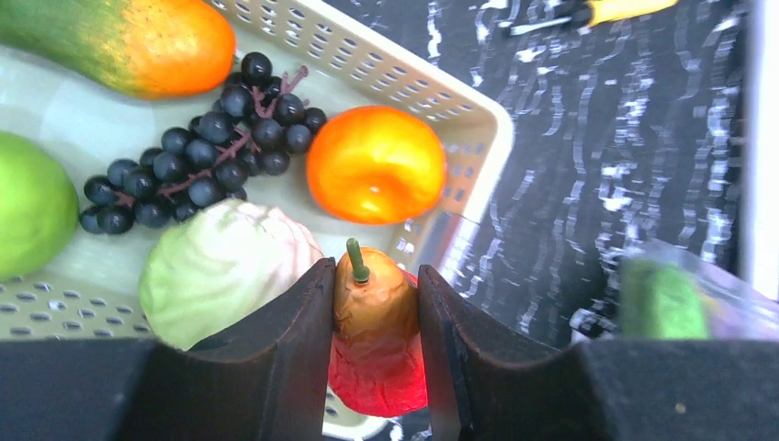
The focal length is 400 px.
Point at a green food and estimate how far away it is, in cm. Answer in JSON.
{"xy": [39, 197], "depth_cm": 19.4}
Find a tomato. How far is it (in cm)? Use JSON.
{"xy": [377, 155], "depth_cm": 21.9}
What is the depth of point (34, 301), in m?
0.212
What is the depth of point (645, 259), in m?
0.342
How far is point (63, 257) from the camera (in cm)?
24.4
